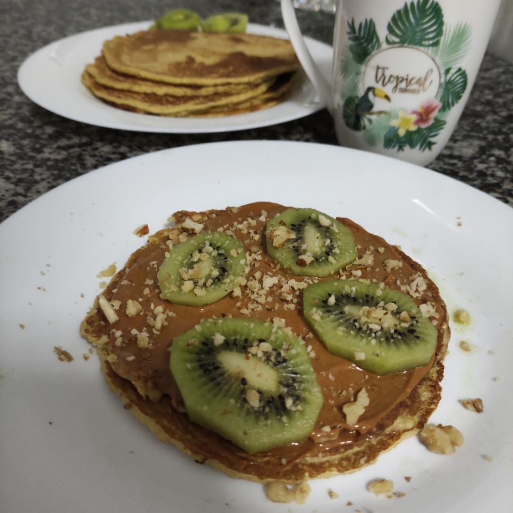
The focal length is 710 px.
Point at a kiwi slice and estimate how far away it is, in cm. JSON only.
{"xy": [247, 382], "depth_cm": 21.3}
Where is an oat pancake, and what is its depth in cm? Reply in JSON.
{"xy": [281, 302], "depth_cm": 24.8}
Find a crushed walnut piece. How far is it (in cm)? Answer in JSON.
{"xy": [287, 492], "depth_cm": 20.6}
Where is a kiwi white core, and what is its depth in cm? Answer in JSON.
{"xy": [250, 370], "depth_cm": 21.6}
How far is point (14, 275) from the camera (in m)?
0.242
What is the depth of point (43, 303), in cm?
24.2
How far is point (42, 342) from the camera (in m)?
0.231
